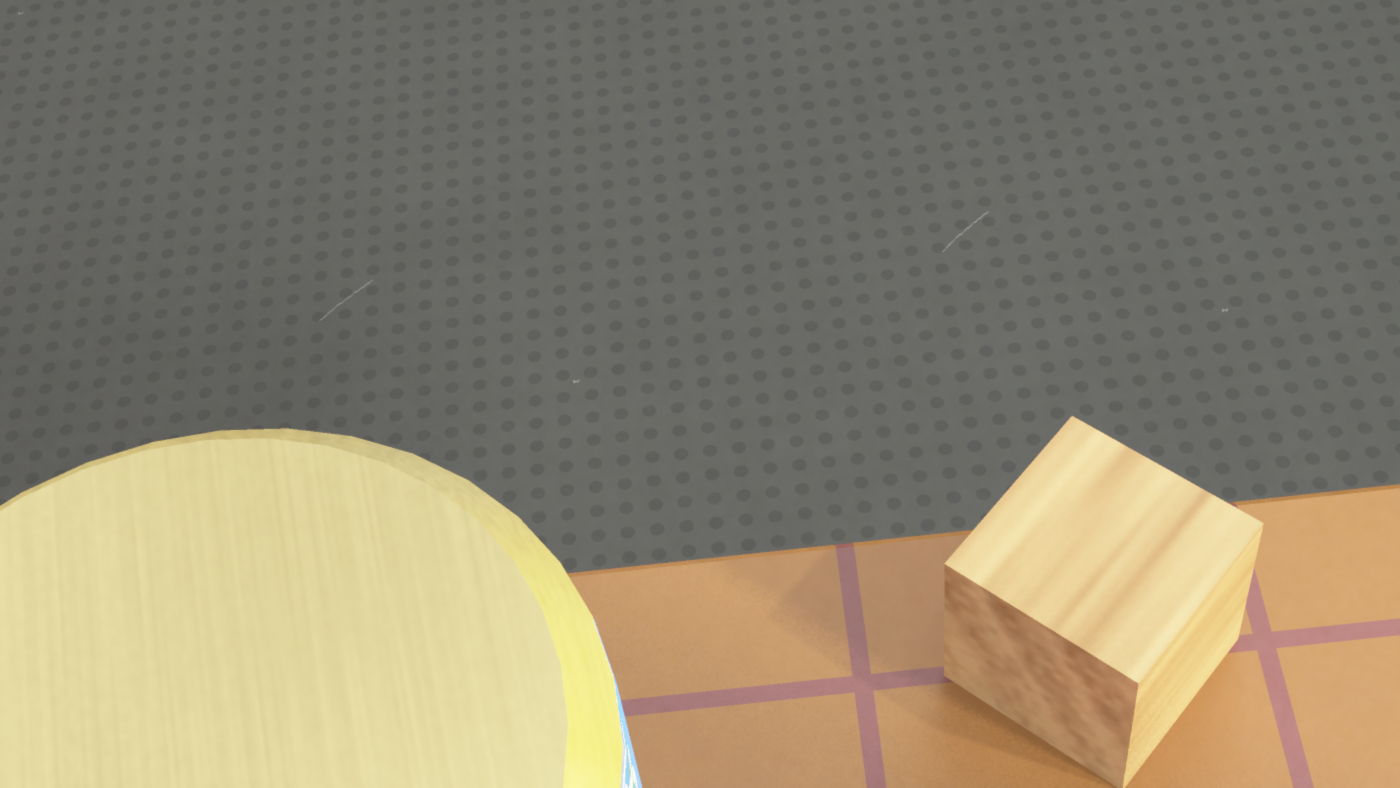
Measured in 3D, the distance from the point at (340, 219) to the block at pixel (1097, 599) is 1013 millimetres.
Measured in 3D, the distance from the point at (251, 424) to the point at (1225, 616) is 925 millimetres.
Measured in 3D, the distance from the point at (1008, 633) to the point at (380, 434) is 891 millimetres.
Measured in 3D, the distance from the point at (1007, 474) to the point at (218, 228) is 489 millimetres.
